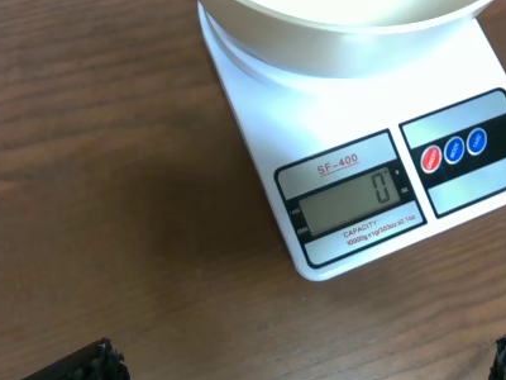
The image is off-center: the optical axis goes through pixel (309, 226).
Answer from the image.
**Question:** Tell me the coordinates of the display in the camera's frame of reference, where the axes are x right, y up, z backward, in centimeters.
**Answer:** [2.8, 1.6, -21.7]

